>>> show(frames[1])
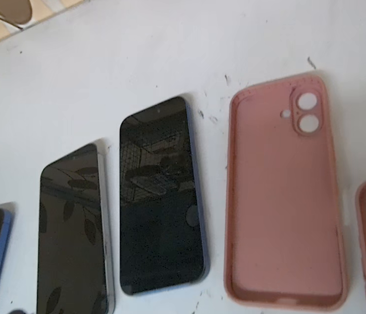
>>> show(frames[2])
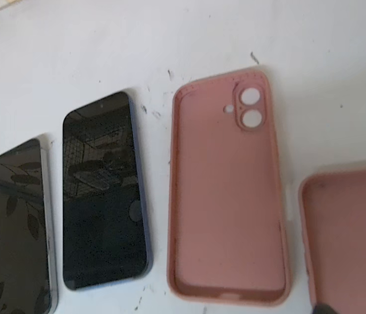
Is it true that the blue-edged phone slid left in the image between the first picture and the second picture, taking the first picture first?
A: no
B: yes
B
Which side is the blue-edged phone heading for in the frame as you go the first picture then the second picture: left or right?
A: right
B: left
B
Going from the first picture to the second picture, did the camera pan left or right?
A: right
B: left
A
